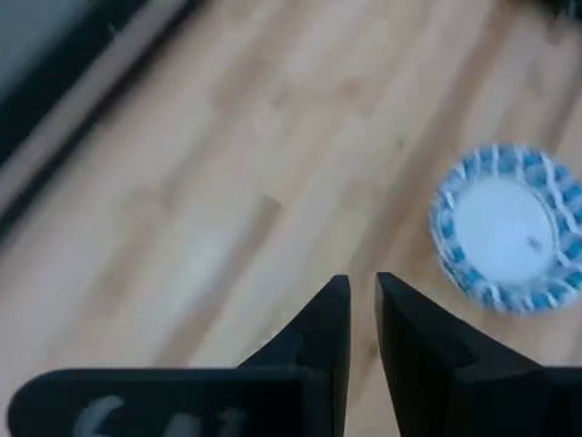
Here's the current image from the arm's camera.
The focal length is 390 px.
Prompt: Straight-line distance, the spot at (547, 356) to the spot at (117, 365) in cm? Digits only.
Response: 48.9

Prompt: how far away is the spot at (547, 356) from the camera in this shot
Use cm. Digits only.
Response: 44.8

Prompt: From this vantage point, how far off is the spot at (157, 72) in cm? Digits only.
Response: 47.2

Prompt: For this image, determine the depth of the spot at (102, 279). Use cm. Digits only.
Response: 42.3

